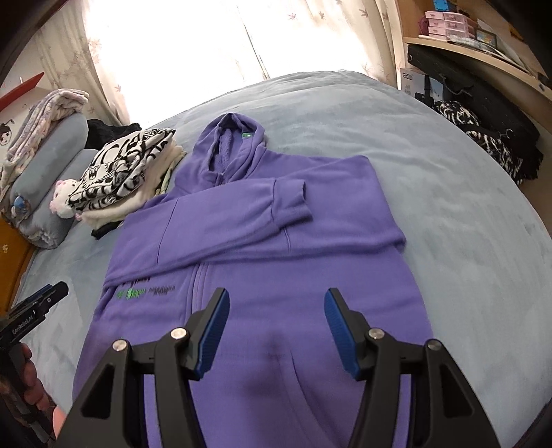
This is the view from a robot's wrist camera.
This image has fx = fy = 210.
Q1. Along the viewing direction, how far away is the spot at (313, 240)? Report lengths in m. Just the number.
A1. 0.253

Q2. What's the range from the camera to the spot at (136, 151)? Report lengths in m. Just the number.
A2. 0.394

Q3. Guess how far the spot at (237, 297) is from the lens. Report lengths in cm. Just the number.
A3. 22.9

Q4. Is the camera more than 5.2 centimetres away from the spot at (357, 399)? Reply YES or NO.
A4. YES

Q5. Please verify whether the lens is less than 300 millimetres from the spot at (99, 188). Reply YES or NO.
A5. NO

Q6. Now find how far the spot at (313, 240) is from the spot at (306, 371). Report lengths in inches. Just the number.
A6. 5.9

